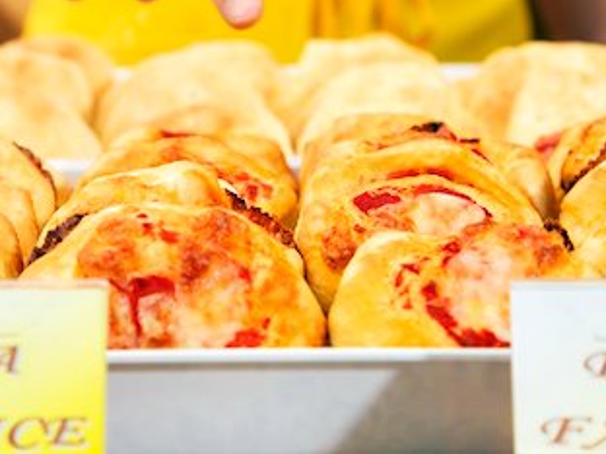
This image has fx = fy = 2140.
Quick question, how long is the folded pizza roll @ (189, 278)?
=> 0.110 metres
